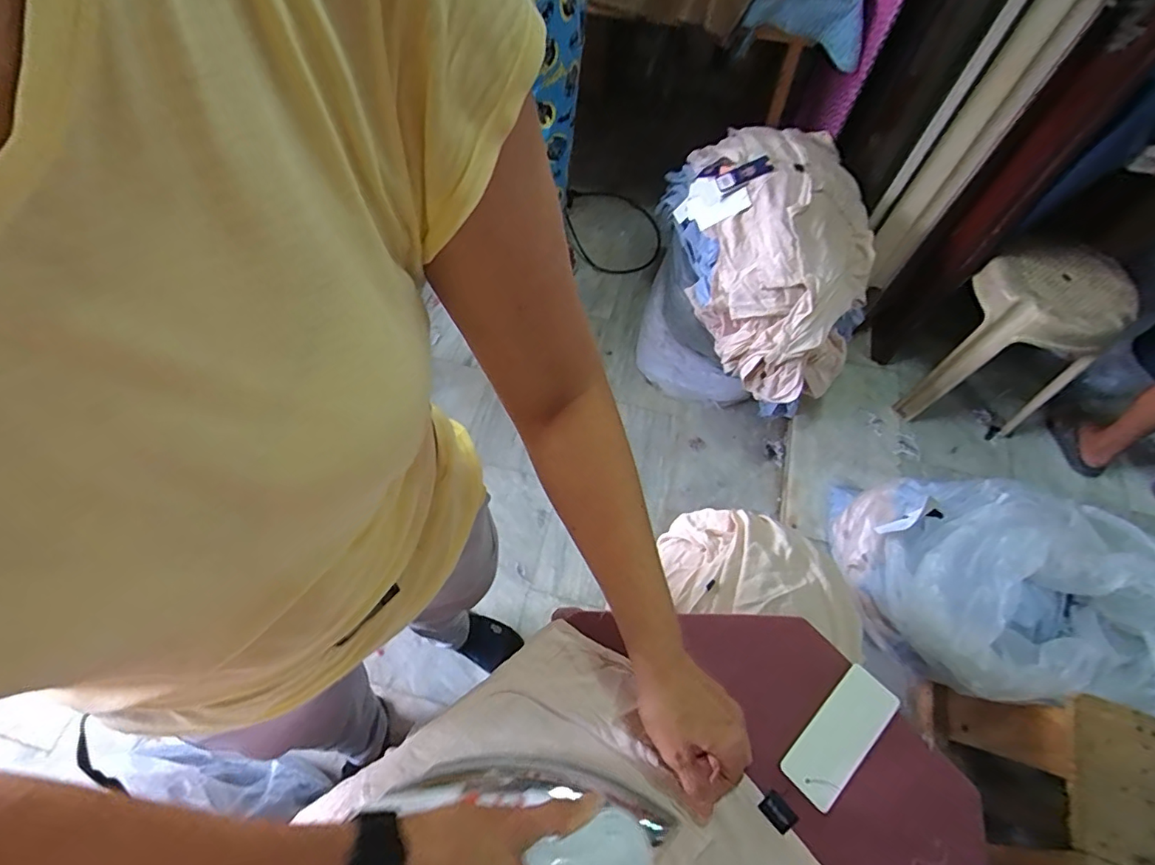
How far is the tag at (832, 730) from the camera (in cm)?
46.1
